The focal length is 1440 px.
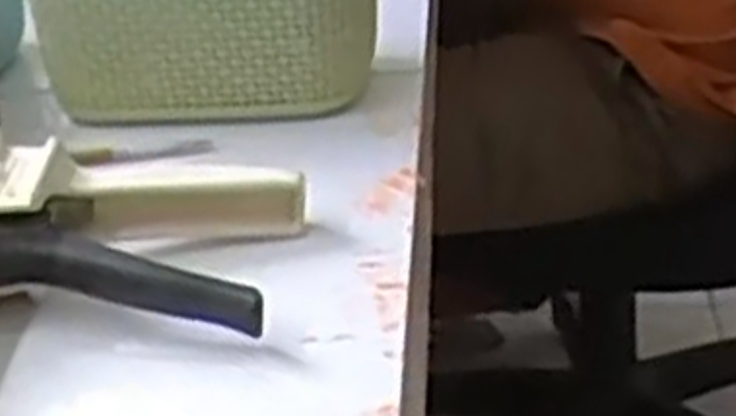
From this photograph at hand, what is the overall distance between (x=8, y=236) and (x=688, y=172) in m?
0.910

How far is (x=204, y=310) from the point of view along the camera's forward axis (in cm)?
48.8

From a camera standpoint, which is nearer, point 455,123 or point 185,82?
point 185,82

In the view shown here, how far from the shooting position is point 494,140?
4.155 ft

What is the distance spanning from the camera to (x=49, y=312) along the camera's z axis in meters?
0.508

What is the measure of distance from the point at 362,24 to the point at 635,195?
73.2cm

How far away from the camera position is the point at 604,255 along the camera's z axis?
1.341 meters

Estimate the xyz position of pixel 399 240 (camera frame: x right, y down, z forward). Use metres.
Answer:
(0.012, 0.012, 0.550)

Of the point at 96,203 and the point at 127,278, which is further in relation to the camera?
the point at 96,203

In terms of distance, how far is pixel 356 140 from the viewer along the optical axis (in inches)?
25.30

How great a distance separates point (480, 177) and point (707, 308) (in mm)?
560

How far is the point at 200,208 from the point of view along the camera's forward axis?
0.546m

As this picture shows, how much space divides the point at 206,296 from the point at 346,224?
9.5 centimetres

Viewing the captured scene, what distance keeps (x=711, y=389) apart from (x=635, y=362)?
99mm

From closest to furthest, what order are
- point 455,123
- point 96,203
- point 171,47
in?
point 96,203
point 171,47
point 455,123

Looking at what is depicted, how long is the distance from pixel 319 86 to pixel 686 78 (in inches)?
30.04

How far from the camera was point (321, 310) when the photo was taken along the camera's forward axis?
0.504m

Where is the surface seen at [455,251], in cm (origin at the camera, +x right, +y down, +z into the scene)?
(8.4, 4.2, 138.5)

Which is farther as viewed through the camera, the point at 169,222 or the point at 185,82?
the point at 185,82

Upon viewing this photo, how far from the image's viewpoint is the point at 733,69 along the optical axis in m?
1.329

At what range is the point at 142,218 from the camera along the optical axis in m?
0.548

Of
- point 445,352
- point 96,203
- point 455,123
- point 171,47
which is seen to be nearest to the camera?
point 96,203

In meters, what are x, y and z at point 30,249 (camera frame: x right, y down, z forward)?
(-0.116, 0.014, 0.502)
